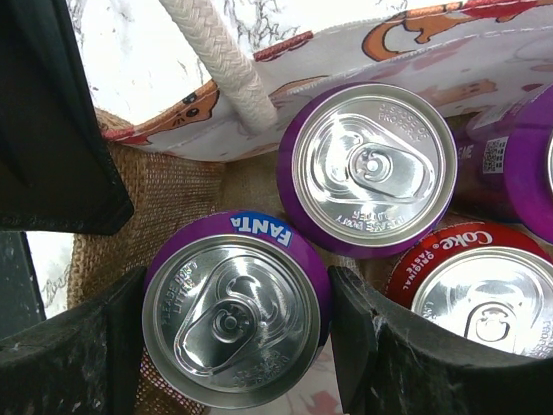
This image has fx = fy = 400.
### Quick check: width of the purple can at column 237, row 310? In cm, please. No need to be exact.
6cm

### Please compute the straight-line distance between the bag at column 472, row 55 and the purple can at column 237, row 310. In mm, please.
118mm

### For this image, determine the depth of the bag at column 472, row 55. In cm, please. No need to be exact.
13cm

